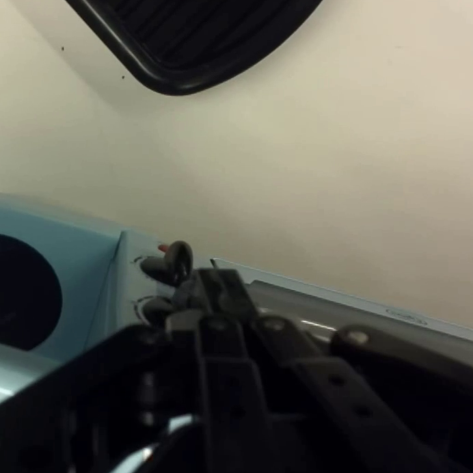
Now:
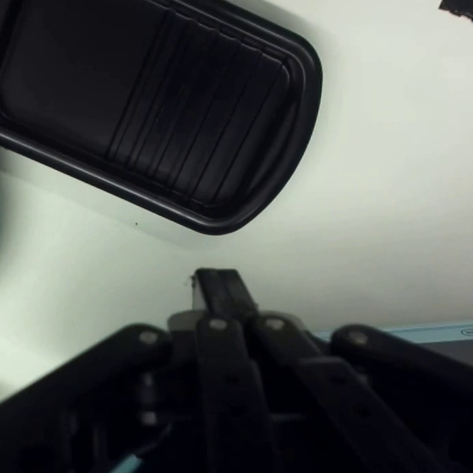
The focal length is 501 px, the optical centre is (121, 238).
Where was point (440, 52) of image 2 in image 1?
out of view
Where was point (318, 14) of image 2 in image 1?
out of view
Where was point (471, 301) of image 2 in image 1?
[395, 293]
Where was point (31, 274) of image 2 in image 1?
out of view
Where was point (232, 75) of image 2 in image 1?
out of view
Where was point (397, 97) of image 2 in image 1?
[420, 13]
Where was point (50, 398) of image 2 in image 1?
on the gripper
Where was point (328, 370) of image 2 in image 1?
on the gripper
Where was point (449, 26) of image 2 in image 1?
out of view
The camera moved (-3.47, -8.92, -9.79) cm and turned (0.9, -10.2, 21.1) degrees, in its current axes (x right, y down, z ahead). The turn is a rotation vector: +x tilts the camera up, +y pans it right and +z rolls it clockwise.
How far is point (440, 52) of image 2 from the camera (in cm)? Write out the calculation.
Same point in image 1: out of view, so can't triangulate
Estimated depth ≈ 35.3 cm
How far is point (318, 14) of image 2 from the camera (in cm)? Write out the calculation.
Same point in image 1: out of view, so can't triangulate
Estimated depth ≈ 35.3 cm
